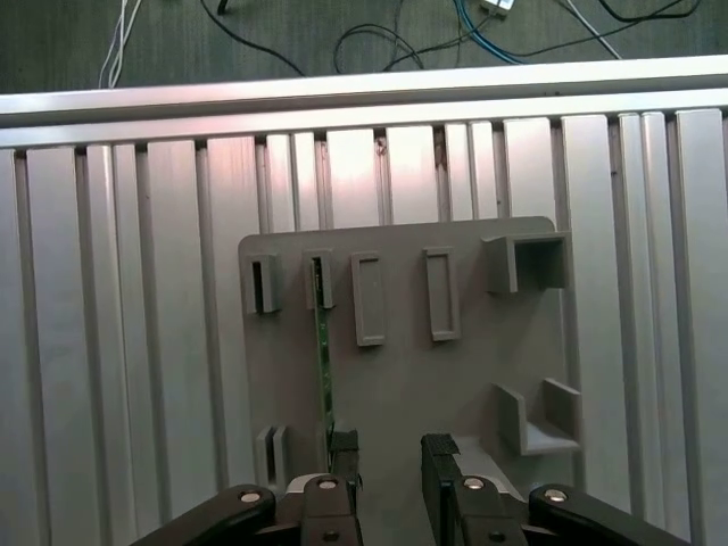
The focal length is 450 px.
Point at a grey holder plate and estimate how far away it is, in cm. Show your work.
Position in the image: (423, 338)
Edges: (250, 395), (564, 375)
Size in the image = √((564 − 250)² + (395 − 375)²) = 315 px
True size ≈ 20.4 cm
Distance = focal length × true size ÷ size in the image = 450 × 20.4 ÷ 315 = 29.1 cm
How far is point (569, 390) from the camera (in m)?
0.263
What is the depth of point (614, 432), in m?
0.300
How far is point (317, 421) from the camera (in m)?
0.290
